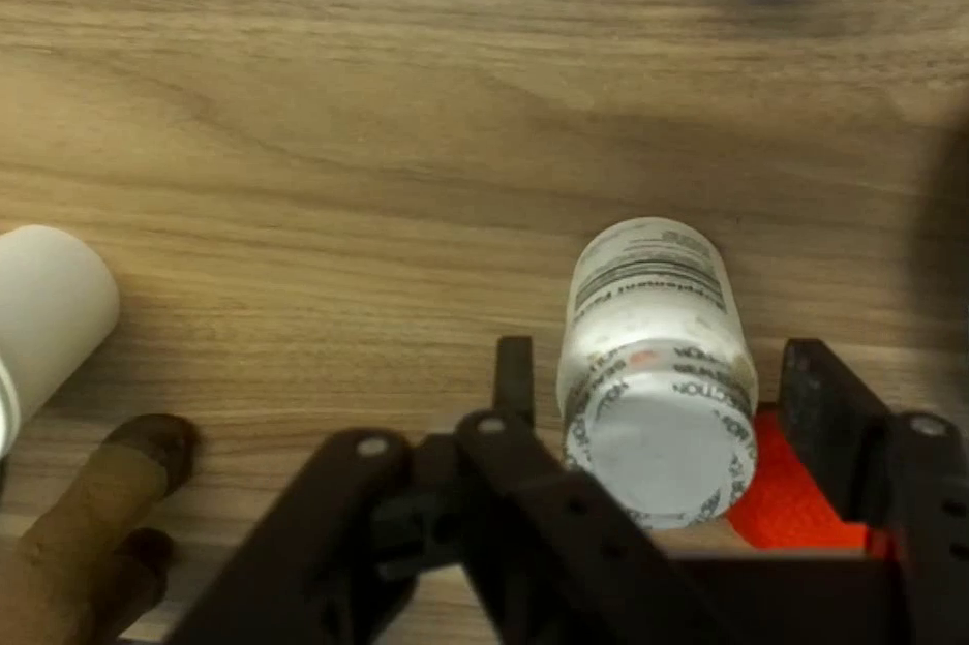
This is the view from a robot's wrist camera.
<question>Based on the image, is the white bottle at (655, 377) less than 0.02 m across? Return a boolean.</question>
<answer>false</answer>
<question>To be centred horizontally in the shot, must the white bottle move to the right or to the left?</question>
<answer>left</answer>
